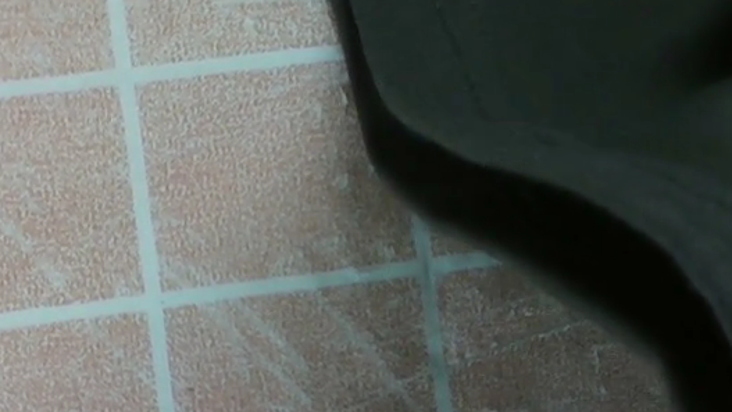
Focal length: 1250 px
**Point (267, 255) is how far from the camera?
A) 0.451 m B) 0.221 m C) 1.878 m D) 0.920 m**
B

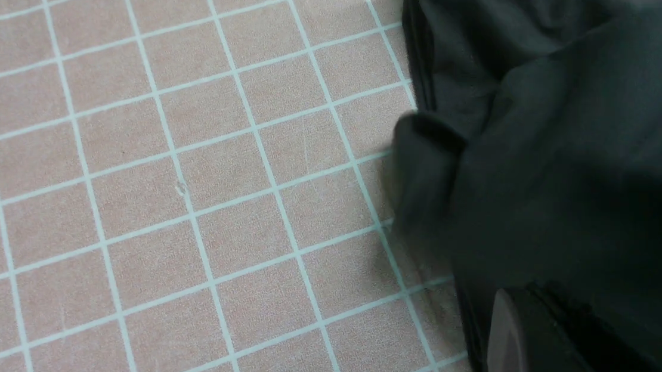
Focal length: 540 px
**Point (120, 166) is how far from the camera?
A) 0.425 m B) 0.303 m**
B

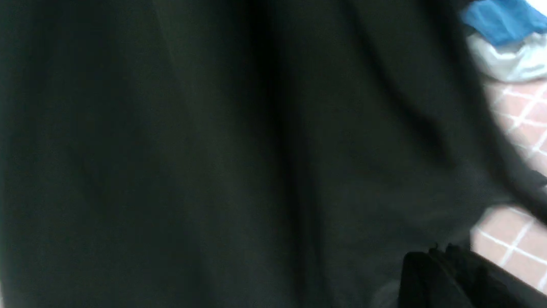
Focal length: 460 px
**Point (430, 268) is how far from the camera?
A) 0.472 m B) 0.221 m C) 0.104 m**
C

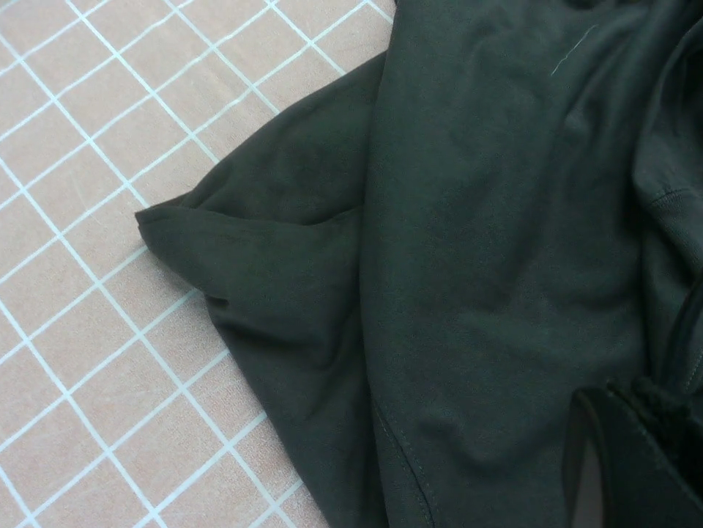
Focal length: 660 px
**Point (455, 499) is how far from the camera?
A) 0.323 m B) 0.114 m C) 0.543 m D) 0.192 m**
A

